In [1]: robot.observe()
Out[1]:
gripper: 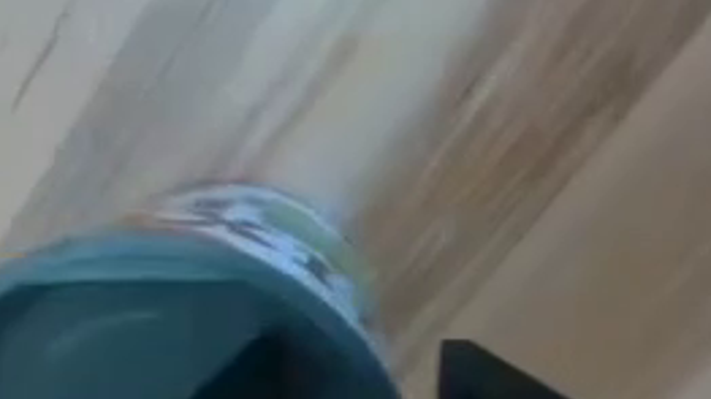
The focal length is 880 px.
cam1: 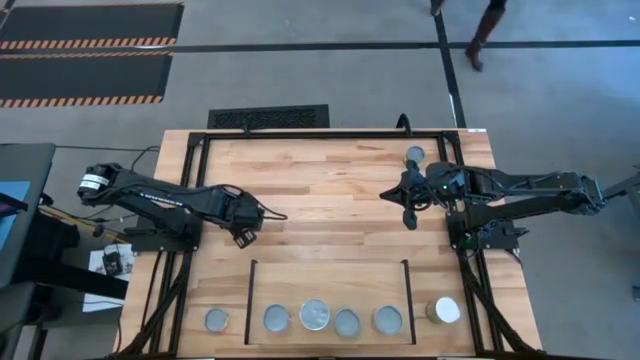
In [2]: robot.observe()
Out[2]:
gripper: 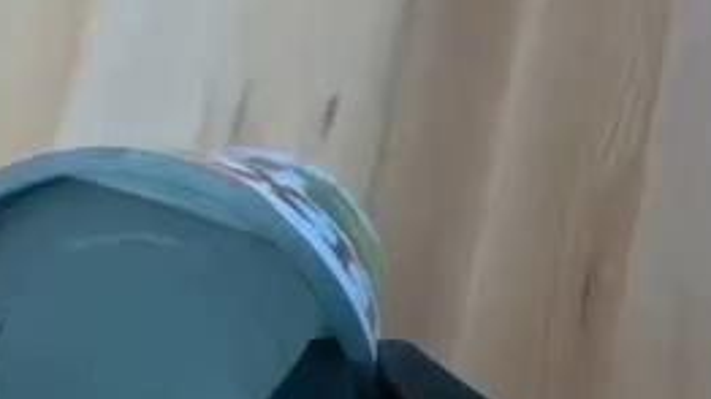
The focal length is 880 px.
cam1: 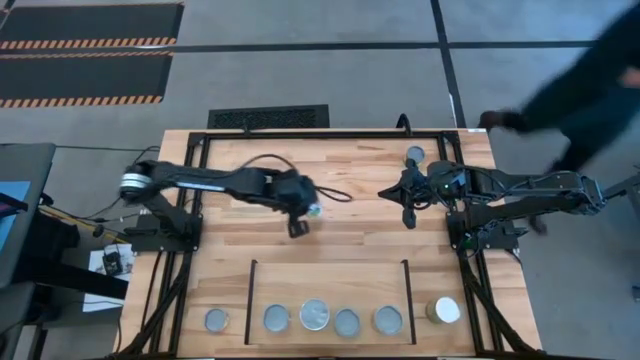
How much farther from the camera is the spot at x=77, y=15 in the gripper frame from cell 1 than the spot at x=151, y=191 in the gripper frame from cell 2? 0.071 meters
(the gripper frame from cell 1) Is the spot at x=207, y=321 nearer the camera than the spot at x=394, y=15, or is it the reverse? the spot at x=207, y=321
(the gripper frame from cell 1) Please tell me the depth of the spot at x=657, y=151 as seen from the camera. roughly 0.175 meters
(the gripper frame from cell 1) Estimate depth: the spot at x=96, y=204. roughly 0.187 meters
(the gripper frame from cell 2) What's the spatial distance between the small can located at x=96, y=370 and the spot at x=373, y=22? roughly 0.181 meters
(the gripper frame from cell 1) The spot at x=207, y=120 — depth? roughly 0.181 meters
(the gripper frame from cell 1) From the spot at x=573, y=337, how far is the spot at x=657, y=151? roughly 0.041 meters
